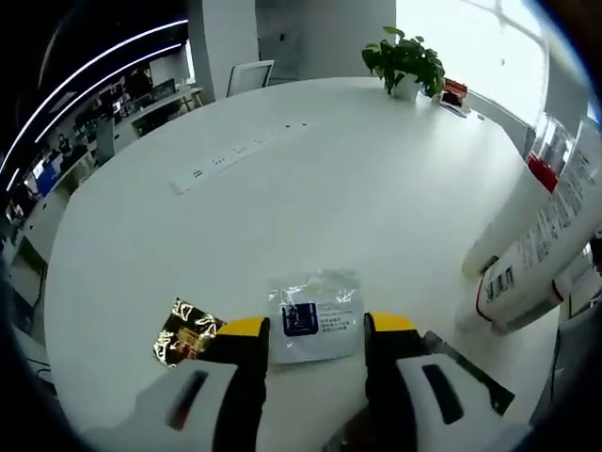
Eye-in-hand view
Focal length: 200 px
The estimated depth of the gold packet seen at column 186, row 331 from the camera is 12.3 centimeters.
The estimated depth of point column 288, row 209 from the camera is 21.0 centimeters.
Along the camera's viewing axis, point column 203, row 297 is 14.6 centimeters out.
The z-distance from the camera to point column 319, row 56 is 194.7 centimeters.
